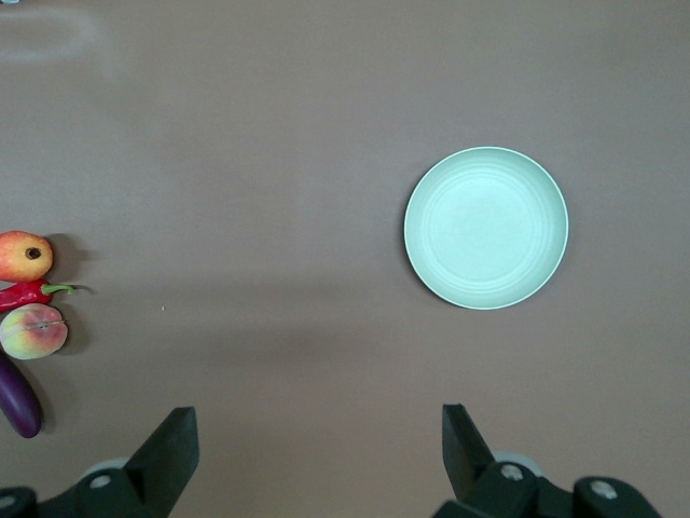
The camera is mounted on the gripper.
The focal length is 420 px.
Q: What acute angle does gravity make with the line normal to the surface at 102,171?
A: approx. 0 degrees
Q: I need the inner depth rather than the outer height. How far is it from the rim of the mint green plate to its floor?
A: approx. 1.6 centimeters
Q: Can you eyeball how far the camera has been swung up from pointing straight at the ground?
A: approx. 5 degrees
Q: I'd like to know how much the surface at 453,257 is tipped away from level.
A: approx. 1 degree
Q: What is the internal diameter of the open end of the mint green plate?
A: approx. 21.2 centimeters
